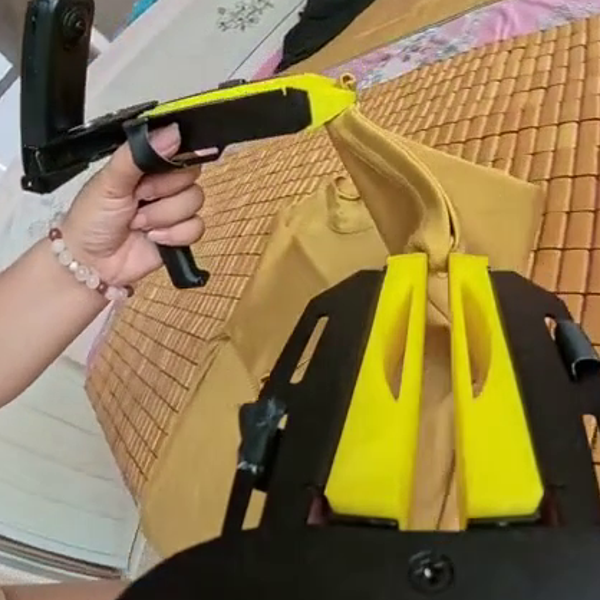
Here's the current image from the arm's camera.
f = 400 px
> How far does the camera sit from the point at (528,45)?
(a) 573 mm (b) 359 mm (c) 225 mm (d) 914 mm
b
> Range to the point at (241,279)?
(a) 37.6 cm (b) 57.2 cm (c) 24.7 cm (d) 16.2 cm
b
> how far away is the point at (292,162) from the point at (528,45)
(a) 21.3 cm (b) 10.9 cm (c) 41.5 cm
c
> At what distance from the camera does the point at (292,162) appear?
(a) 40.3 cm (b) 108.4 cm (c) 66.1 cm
c
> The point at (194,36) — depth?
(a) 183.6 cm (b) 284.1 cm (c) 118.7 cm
c
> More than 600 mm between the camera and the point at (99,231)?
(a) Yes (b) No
b
